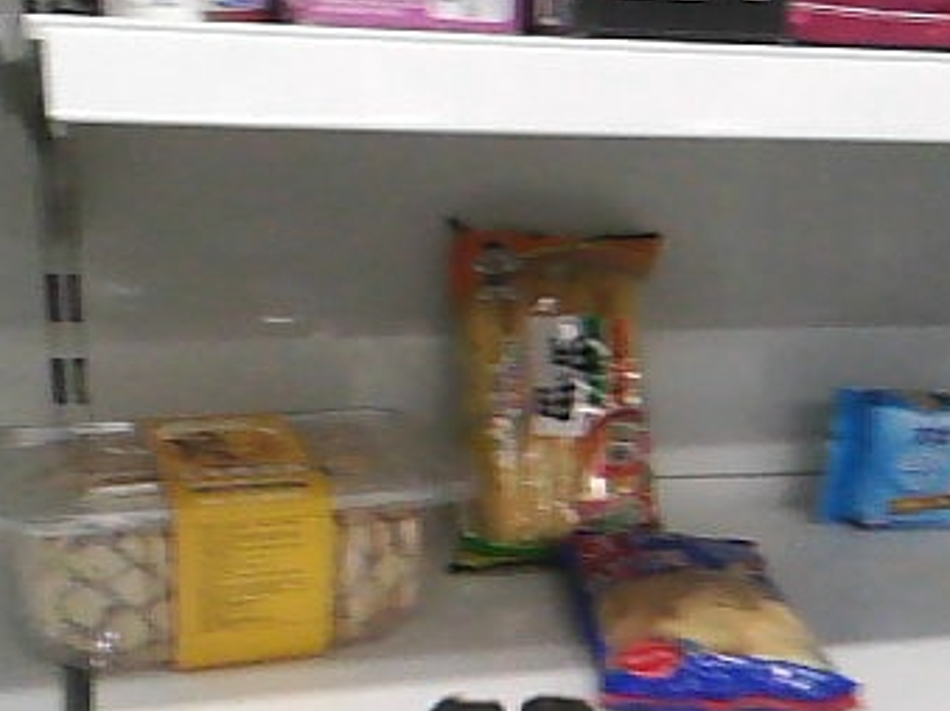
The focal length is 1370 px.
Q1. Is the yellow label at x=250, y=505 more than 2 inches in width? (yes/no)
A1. Yes.

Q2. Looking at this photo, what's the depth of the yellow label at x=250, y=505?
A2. ~24.8 inches.

